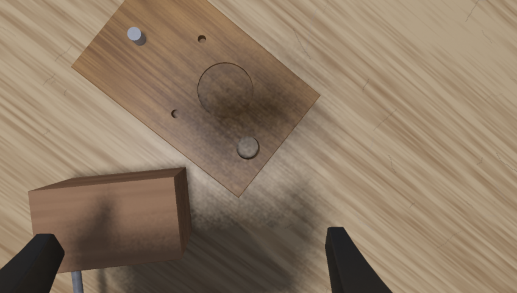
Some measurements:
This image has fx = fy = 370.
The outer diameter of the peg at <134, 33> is 0.7 centimeters.
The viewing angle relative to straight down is 5 degrees.
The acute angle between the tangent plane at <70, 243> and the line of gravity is 90 degrees.
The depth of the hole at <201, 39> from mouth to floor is 0.8 centimeters.
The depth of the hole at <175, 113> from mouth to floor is 0.8 centimeters.
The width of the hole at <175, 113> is 0.5 centimeters.
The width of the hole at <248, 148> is 1.3 centimeters.
